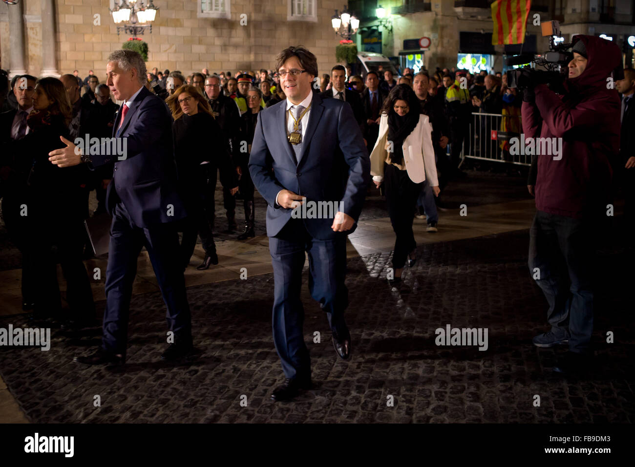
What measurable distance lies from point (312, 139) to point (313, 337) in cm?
173

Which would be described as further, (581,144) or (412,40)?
(412,40)

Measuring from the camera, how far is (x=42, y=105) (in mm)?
5316

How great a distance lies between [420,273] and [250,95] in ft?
12.8

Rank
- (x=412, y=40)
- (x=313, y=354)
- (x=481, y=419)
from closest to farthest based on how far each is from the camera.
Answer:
(x=481, y=419) → (x=313, y=354) → (x=412, y=40)

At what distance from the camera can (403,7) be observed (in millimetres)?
40500

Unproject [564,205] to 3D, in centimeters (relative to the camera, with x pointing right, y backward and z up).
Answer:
(156, -442, 18)

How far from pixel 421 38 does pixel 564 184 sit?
33708mm

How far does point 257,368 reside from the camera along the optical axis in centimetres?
466

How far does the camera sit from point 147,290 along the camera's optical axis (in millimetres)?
6566

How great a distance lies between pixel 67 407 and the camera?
4.08 m

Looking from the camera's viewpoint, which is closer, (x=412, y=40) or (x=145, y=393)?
(x=145, y=393)

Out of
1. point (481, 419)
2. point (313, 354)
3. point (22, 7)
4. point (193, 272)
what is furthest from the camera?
point (22, 7)

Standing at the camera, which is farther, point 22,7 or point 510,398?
point 22,7

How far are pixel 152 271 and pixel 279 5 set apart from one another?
26.9m

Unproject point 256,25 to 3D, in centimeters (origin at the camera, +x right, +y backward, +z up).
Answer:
(-277, -3169, 942)

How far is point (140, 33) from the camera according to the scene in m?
28.8

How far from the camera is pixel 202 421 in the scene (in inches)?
152

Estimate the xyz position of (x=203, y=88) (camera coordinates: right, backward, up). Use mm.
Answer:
(-2343, -14398, 2985)

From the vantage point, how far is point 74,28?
93.8 feet

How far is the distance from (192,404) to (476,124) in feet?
43.4

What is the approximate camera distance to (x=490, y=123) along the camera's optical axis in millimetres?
15422

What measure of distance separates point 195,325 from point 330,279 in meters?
1.67
